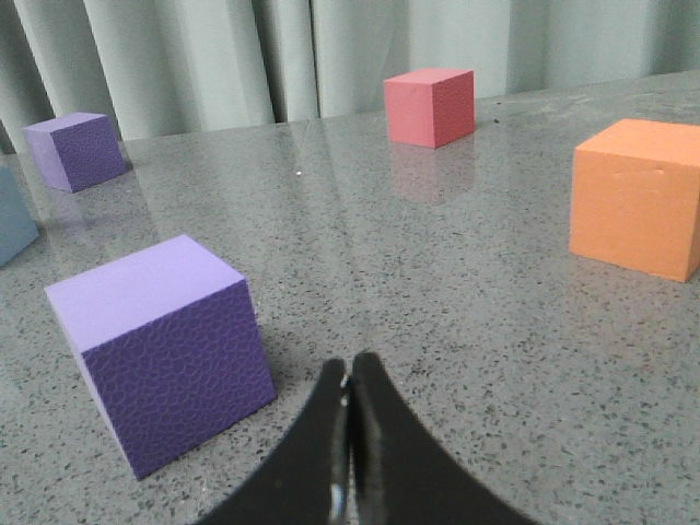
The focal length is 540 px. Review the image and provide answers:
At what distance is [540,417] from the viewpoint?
0.205m

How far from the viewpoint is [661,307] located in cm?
25.4

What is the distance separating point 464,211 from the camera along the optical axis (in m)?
0.376

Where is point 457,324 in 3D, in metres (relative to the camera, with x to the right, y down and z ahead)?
(0.054, 0.036, 0.262)

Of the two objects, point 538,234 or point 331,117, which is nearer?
point 538,234

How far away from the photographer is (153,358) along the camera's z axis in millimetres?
190

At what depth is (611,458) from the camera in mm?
185

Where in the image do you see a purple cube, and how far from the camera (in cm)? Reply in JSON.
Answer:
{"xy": [165, 345], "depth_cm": 19.1}

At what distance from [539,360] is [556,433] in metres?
0.041

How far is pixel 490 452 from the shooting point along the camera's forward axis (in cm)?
19.4

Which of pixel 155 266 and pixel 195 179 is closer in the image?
pixel 155 266

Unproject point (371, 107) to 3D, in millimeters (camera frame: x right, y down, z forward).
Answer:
(31, -181, 687)

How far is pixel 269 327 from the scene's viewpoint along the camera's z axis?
27.9cm

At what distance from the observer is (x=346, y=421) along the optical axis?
8.7 cm

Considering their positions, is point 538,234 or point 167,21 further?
point 167,21

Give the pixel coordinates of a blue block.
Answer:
[13, 224]

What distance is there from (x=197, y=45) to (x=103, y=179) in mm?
217

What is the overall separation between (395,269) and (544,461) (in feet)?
0.487

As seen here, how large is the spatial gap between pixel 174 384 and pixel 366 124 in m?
0.467
